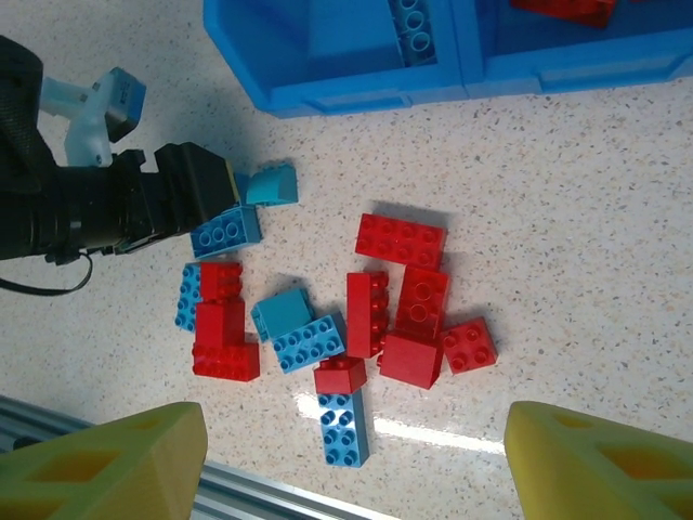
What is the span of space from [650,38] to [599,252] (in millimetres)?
126

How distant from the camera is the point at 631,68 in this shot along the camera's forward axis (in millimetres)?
228

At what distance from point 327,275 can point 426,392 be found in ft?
0.406

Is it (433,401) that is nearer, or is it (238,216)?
(433,401)

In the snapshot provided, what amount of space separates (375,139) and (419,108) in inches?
1.62

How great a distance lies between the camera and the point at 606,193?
275 mm

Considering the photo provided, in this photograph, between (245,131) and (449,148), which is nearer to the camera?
(449,148)

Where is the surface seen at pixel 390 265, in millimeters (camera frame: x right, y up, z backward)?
(34, -1, -338)

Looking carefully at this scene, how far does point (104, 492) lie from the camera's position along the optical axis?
0.058 meters

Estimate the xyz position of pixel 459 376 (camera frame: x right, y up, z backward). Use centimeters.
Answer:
(8.4, -8.5, -32.0)

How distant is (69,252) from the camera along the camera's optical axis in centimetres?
27.0

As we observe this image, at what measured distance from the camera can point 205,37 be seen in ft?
1.329

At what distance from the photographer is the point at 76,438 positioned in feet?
0.237

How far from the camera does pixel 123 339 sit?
1.546 feet

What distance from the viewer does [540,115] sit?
28.9cm

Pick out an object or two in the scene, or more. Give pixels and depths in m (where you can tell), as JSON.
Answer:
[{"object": "bin", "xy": [357, 92], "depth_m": 0.286}, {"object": "blue brick", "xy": [412, 27], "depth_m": 0.299}, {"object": "red brick", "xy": [558, 9]}]

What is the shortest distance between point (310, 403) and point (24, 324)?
430 mm

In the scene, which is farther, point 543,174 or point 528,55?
point 543,174
